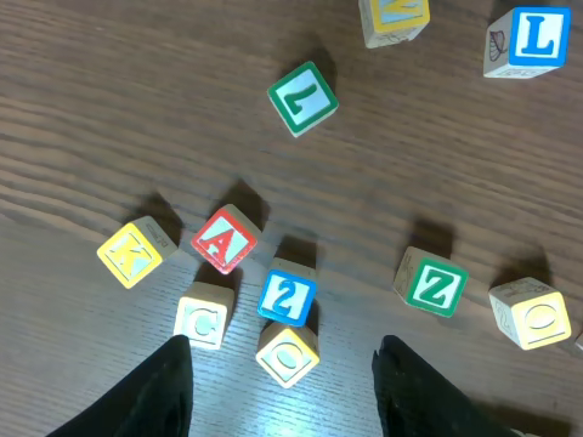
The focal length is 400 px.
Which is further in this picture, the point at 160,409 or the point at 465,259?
the point at 465,259

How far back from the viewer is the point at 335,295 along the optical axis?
0.867 ft

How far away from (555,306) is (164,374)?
9.35 inches

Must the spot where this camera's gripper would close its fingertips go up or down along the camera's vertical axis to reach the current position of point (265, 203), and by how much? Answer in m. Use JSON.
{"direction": "up", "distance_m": 0.044}

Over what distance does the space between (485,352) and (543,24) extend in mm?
202

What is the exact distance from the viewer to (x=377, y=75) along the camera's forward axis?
0.802 ft

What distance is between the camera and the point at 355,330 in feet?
0.878

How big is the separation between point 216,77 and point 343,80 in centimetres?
7.9

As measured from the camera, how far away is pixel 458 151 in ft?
0.821

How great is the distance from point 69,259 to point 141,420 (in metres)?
0.232

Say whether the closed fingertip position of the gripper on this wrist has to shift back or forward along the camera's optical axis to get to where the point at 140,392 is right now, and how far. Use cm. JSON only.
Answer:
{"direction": "back", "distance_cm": 2.7}

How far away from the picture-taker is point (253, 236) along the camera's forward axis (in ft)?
0.764

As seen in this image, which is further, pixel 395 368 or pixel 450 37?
pixel 450 37

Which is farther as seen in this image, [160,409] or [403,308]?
[403,308]

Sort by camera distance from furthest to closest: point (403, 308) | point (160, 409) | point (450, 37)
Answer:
point (403, 308) > point (450, 37) > point (160, 409)

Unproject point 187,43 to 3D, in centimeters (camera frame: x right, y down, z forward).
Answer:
(-6.5, -10.9, 24.3)

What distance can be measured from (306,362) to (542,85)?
222 mm

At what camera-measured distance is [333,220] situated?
257mm

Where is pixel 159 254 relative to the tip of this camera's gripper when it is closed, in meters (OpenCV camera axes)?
(-0.075, -0.013, 0.137)

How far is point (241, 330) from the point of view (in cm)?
26.9

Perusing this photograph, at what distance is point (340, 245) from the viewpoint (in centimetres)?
25.9

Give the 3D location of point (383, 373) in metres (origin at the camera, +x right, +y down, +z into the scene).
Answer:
(0.017, 0.029, 0.075)

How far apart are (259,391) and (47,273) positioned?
0.550 ft

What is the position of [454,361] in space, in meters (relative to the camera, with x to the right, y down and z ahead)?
(0.111, 0.097, 0.270)

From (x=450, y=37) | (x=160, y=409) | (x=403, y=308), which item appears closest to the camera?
(x=160, y=409)

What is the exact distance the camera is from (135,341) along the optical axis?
0.271m

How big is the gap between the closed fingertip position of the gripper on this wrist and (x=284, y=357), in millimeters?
153
